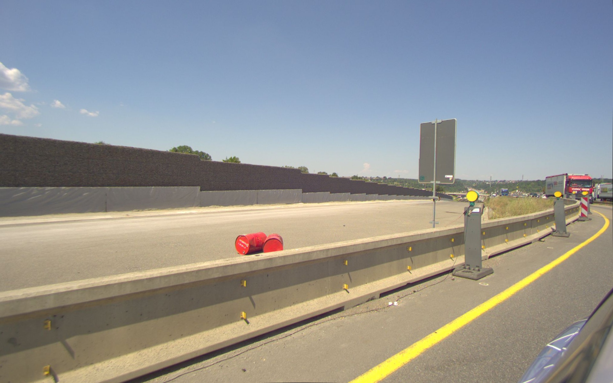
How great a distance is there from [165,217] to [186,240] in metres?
9.47

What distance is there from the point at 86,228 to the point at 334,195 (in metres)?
47.4

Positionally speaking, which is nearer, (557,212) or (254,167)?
(557,212)

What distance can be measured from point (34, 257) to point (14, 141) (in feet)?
50.8

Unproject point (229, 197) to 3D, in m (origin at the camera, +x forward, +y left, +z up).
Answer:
(34.71, 8.00, -1.00)

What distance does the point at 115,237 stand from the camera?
11644 mm

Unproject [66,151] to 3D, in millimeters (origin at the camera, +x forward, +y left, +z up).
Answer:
(21357, 15917, 2377)

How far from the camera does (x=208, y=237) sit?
12.3 metres

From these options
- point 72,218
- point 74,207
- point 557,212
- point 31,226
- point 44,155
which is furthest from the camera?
point 74,207

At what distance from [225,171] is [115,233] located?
22111mm

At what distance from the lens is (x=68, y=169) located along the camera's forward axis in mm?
21550

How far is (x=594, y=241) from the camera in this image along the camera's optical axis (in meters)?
9.21

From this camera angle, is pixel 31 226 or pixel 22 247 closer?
pixel 22 247

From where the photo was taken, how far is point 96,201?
22.9m

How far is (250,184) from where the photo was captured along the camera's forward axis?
38.2 metres

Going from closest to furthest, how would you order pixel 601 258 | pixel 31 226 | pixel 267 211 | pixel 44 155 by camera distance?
pixel 601 258, pixel 31 226, pixel 44 155, pixel 267 211

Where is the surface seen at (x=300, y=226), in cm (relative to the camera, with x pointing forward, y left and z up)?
(1660, 7, -197)

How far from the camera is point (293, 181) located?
46740mm

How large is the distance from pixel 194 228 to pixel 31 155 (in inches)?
522

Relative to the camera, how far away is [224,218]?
65.3 feet

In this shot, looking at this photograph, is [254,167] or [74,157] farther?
[254,167]

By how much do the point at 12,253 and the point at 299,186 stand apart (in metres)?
40.2

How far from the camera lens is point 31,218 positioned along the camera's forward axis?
16876 millimetres
